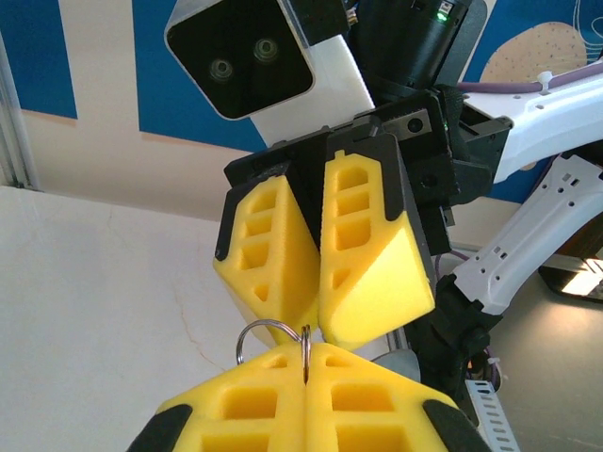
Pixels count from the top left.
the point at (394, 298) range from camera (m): 0.102
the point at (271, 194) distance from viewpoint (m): 0.136
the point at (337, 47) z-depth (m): 0.136
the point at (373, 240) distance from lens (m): 0.101
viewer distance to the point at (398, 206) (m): 0.104
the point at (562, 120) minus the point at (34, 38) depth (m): -0.314
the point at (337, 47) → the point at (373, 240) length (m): 0.078
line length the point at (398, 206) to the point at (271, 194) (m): 0.050
